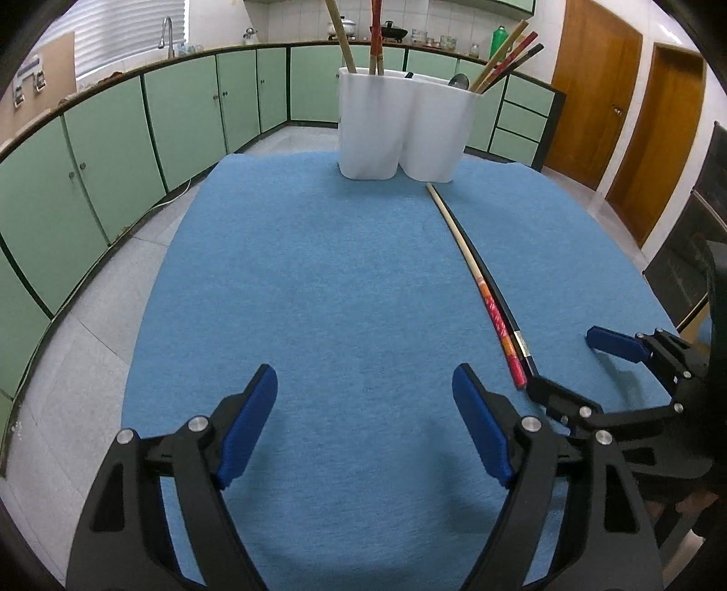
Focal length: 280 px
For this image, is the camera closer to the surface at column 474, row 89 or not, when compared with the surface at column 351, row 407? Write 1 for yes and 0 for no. 0
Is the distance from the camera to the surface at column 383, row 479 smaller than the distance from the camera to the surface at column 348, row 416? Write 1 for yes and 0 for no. 1
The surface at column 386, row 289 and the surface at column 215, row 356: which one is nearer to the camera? The surface at column 215, row 356 is the nearer one.
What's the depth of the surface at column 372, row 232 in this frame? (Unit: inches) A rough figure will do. The depth is 9 inches.
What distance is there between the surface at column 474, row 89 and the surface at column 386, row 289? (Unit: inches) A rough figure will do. Around 9 inches, point to point.
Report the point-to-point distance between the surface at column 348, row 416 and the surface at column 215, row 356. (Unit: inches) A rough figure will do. Just about 3 inches.
